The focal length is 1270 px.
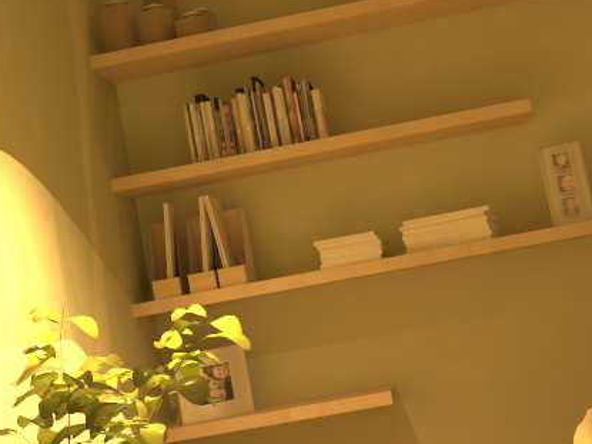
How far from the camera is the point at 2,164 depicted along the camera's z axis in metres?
2.99

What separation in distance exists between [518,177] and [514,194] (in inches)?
2.3

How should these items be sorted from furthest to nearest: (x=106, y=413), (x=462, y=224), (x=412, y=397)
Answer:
(x=412, y=397)
(x=462, y=224)
(x=106, y=413)

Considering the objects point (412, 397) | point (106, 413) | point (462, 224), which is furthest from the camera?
point (412, 397)

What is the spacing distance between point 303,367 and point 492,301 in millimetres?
661

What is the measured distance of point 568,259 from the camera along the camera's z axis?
4111 mm

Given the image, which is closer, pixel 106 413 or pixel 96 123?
pixel 106 413

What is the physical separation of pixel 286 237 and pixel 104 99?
75 cm

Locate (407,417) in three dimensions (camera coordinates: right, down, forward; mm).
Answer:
(364, 640, 4146)

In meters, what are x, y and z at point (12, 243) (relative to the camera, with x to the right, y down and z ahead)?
(-0.66, 0.05, 2.95)

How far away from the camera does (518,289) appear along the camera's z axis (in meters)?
4.13

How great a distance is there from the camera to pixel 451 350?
163 inches

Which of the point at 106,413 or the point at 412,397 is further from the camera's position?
the point at 412,397

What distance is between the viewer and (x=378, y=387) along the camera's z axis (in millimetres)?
4098

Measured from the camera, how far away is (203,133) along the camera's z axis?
4053 mm

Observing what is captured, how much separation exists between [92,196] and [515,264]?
1.39 metres

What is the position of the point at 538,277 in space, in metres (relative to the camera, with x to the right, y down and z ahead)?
(0.79, 0.18, 4.12)

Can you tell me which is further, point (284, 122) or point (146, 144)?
point (146, 144)

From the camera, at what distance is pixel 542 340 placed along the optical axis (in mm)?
4108

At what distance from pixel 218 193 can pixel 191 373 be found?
2.24 meters

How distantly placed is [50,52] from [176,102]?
0.77 m

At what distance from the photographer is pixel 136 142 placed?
430 centimetres

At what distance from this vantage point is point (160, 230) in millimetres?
4222
